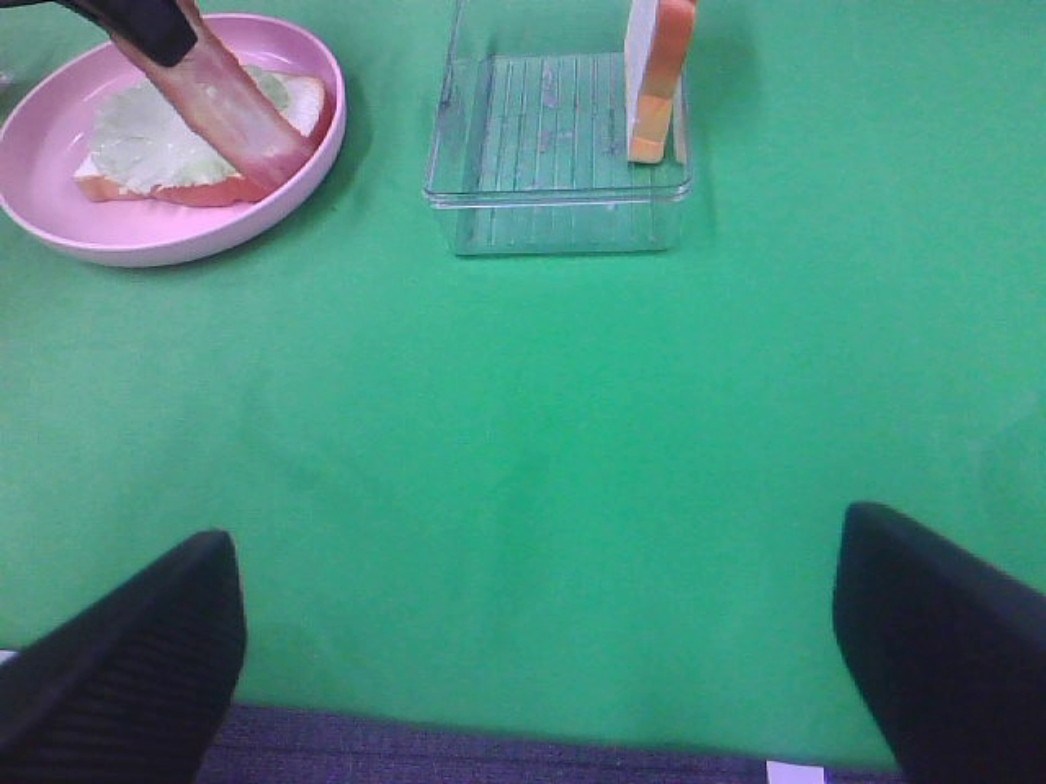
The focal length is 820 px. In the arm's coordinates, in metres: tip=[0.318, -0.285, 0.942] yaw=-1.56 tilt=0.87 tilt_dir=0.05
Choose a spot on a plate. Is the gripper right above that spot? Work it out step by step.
Plate: pixel (151, 232)
Where the gripper would land: (536, 719)
Offset right in the image ≈ -0.210 m
Offset up in the image ≈ 0.255 m
Image right, in the arm's axes = (cos(yaw), sin(yaw)) = (cos(-1.56), sin(-1.56)) = (0.011, -1.000)
Image up, in the arm's axes = (-sin(yaw), cos(yaw)) = (1.000, 0.011)
Move = offset right × image right + offset up × image up = -0.210 × (0.011, -1.000) + 0.255 × (1.000, 0.011) = (0.253, 0.213) m
Target = tip + move = (0.318, -0.285) + (0.253, 0.213) = (0.571, -0.072) m
Length of the move = √(0.253² + 0.213²) = 0.331 m
Lined up (within 0.02 m)? 0.331 ≥ 0.02, so no
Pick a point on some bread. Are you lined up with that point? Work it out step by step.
Bread: pixel (659, 33)
Where the gripper would land: (536, 719)
Offset right in the image ≈ 0.063 m
Offset up in the image ≈ 0.295 m
Image right, in the arm's axes = (cos(yaw), sin(yaw)) = (cos(-1.56), sin(-1.56)) = (0.011, -1.000)
Image up, in the arm's axes = (-sin(yaw), cos(yaw)) = (1.000, 0.011)
Move = offset right × image right + offset up × image up = 0.063 × (0.011, -1.000) + 0.295 × (1.000, 0.011) = (0.296, -0.060) m
Target = tip + move = (0.318, -0.285) + (0.296, -0.060) = (0.614, -0.345) m
Length of the move = √(0.296² + (-0.060)²) = 0.302 m
Lined up (within 0.02 m)? 0.302 ≥ 0.02, so no
